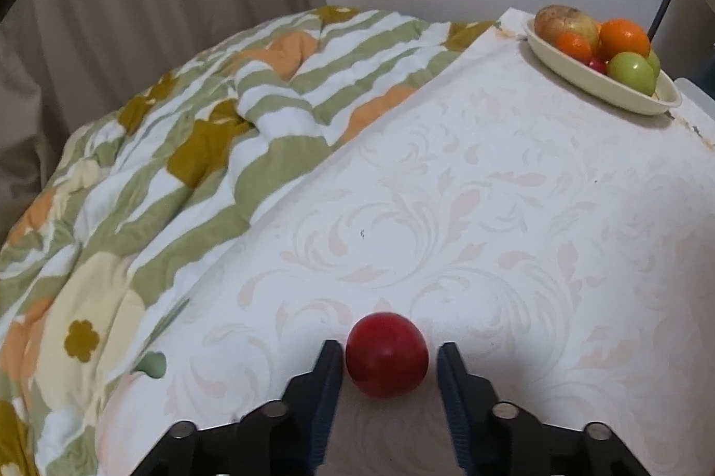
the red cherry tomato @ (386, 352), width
The red cherry tomato @ (386, 352): about 3.0 cm.
